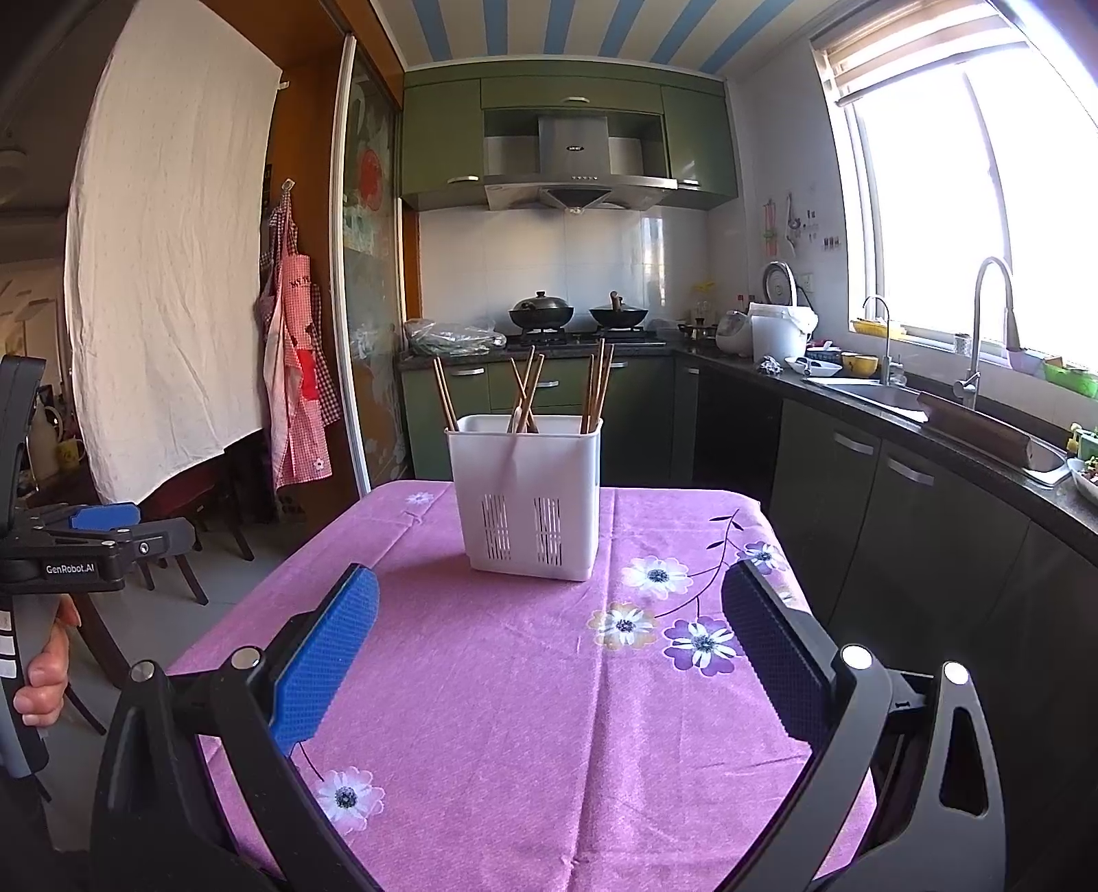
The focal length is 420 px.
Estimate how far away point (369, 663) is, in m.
0.313
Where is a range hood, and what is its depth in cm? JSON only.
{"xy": [574, 178], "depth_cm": 171.4}
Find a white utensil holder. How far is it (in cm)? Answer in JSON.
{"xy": [528, 490], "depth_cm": 39.6}
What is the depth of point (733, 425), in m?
1.394
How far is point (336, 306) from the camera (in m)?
1.204
